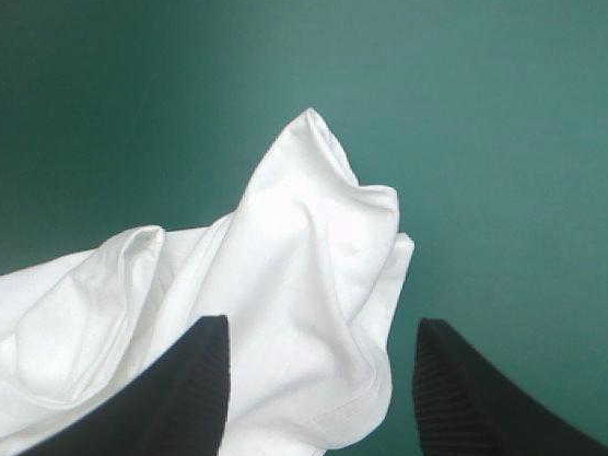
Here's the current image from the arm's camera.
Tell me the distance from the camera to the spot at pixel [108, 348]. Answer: I'd estimate 0.266 m.
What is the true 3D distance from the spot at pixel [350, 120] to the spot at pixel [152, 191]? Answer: Roughly 0.106 m in a straight line.
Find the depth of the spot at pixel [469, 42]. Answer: Around 0.258 m.
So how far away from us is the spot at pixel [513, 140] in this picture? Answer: Estimated at 0.257 m.
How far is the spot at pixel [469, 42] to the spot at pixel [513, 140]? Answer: Just about 0.052 m.
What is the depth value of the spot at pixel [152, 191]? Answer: About 0.275 m from the camera.
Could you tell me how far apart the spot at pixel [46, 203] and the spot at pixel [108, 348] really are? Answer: 0.081 m
